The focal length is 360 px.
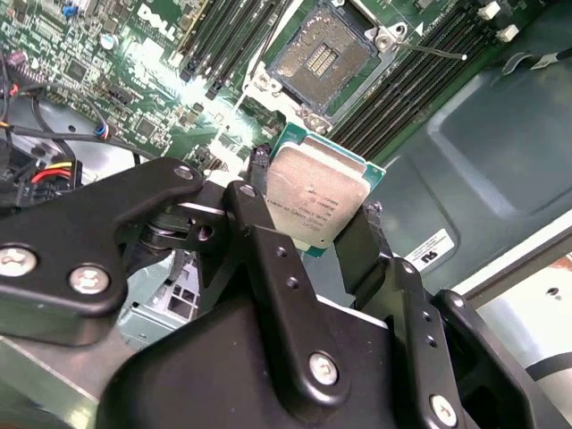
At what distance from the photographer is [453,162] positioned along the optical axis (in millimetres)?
223

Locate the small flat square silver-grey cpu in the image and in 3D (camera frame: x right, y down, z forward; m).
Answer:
(317, 200), at (0.014, -0.005, 0.149)

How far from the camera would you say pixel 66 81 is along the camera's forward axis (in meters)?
0.253

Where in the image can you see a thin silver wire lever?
(430, 50)

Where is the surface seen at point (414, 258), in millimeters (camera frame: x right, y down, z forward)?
(75, 27, 204)

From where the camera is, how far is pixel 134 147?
27.3cm

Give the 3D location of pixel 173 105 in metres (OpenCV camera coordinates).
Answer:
(-0.082, -0.079, 0.262)

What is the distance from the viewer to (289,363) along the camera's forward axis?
0.200 ft

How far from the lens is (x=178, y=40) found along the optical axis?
9.33 inches

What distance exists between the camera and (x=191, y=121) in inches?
10.48

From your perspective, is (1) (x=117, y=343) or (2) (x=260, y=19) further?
(2) (x=260, y=19)

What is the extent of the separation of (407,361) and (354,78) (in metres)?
0.213

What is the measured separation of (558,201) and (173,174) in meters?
0.160

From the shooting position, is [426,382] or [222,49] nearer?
[426,382]

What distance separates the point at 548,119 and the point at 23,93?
33.6cm

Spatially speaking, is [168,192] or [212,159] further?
[212,159]

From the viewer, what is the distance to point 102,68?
0.247 metres

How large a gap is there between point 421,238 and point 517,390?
126 mm

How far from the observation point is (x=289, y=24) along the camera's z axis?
0.755 ft
